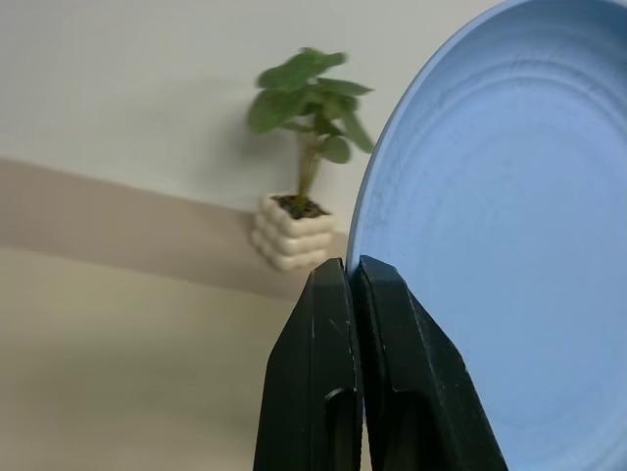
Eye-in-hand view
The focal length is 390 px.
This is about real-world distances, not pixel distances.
Q1. Length of the straight line joining the point at [606, 443] and the point at [469, 383]?
A1. As the crow flies, the point at [606, 443] to the point at [469, 383] is 14.0 cm.

Q2. Camera distance of the point at [489, 133]?
A2. Looking through the camera, the point at [489, 133] is about 13.3 cm away.

Q3. From the point at [423, 144], how far is the point at [489, 133]?
A3. A straight line from the point at [423, 144] to the point at [489, 133] would be 2.9 cm long.

Q4. dist the point at [499, 311] to the point at [411, 134]?
A4. The vector from the point at [499, 311] to the point at [411, 134] has a length of 6.9 cm.

Q5. Tell me whether the point at [469, 383] is closer to the camera than the point at [606, 443]. Answer yes or no.
A5. Yes.

Q6. What distance is the point at [600, 31] from the camera at?
A6. The image puts the point at [600, 31] at a depth of 13.9 cm.

Q7. 8 cm — is the point at [499, 311] closer than that to the camera? Answer yes or no.
A7. No.

